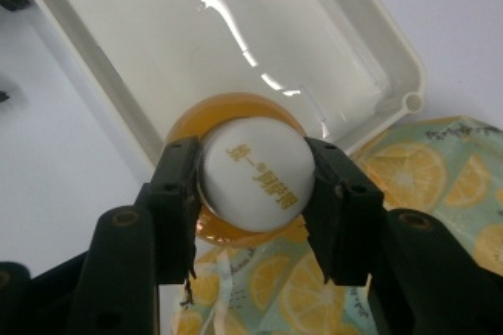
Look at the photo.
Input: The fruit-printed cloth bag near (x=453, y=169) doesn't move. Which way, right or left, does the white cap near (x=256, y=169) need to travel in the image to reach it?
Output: right
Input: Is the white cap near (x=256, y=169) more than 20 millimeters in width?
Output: yes
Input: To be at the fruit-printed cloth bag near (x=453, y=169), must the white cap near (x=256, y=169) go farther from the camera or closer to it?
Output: farther
